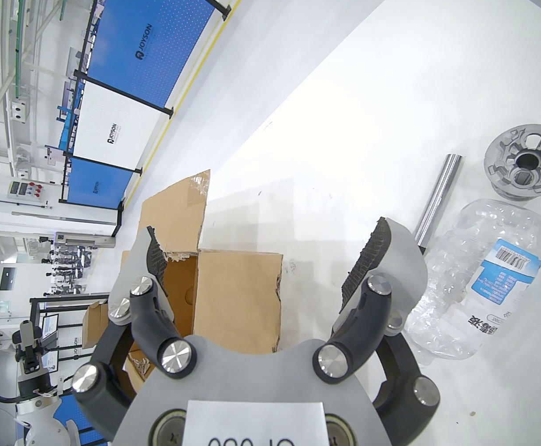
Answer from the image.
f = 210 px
[request] Tell me the distance from the viewpoint to point (431, 102). Report lengths in centimeters.
[reply] 24 centimetres
[request] Tell me the distance from the viewpoint to point (147, 99). Report lengths in centimeters.
[reply] 253 centimetres
[request] Tell me the distance from the viewpoint to point (279, 74). Report lengths in centimeters.
[reply] 136 centimetres
